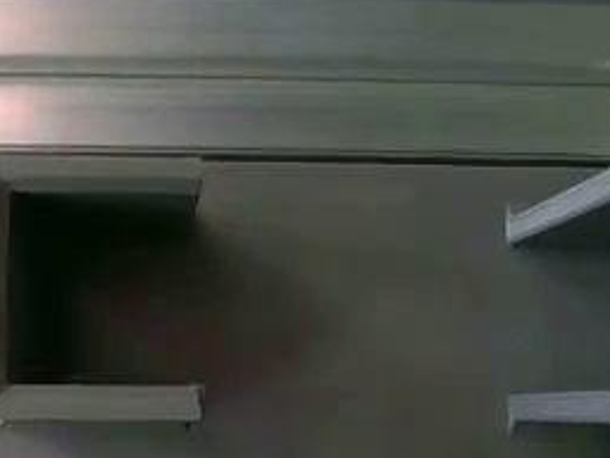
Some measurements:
What's the 3D distance the surface at x=120, y=1 to the surface at x=527, y=208? Use centimeters. Leave out the unit. 8.6
Estimate depth: the surface at x=137, y=428. Use centimeters. Leave out the unit. 16.7
distance camera the surface at x=353, y=234
Use centimeters. Leave out the unit. 18.2
Distance of the surface at x=165, y=220 relative to the surface at x=137, y=428? Use centimeters. Leave out the unit. 3.8
At what distance from the camera does the surface at x=120, y=1 appear? Use centimeters. Leave out the unit. 18.8
What is the distance between the surface at x=372, y=316 and the surface at x=227, y=125, measured point to point? Use centimeters. Leave out the unit. 4.6
What distance separates the surface at x=527, y=208 from the camera? Use centimeters. Leave out the unit. 18.0
